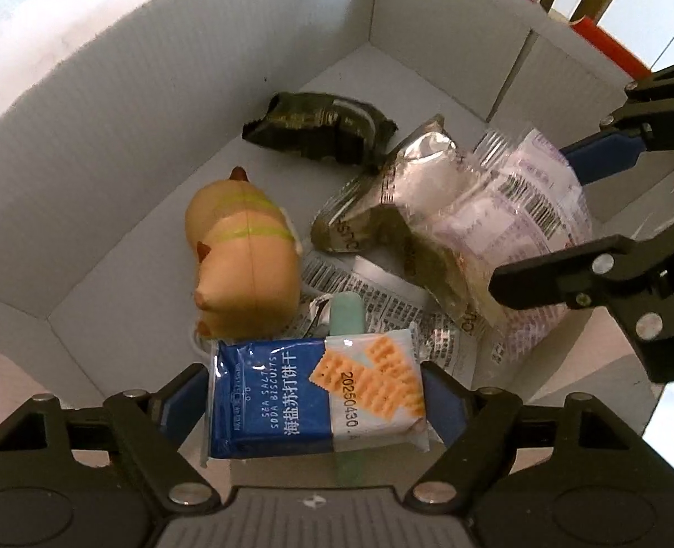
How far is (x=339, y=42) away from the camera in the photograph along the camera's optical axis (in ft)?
0.77

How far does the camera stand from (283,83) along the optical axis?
225 mm

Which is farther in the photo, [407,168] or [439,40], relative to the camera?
[439,40]

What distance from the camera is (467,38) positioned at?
199 millimetres

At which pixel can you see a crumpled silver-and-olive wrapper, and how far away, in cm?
[390, 212], 18.0 cm

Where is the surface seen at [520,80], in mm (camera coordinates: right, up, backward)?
(103, 106, -195)

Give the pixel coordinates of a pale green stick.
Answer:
(347, 312)

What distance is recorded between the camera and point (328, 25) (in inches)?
8.41

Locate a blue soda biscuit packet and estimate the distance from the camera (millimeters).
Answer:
[318, 403], 132 millimeters

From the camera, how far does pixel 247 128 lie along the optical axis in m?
0.20

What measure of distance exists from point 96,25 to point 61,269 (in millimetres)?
240

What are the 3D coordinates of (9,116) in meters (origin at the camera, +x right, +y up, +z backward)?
(-0.113, 0.055, -0.104)

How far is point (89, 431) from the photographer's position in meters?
0.08

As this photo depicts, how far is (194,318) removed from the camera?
0.634 feet

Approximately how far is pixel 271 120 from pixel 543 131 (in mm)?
154

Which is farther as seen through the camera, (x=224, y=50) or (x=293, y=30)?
(x=293, y=30)

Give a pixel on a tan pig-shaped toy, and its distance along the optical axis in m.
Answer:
[242,268], 0.150 m

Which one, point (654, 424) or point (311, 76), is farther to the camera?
point (311, 76)

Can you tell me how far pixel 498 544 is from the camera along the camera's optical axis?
4.6cm

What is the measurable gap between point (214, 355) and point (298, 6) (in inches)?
6.89

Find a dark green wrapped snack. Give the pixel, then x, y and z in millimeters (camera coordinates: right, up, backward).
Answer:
(319, 126), at (-8, 71, -190)

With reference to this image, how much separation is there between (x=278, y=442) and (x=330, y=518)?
0.08 meters

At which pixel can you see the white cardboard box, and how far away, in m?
[95,84], 0.127 m
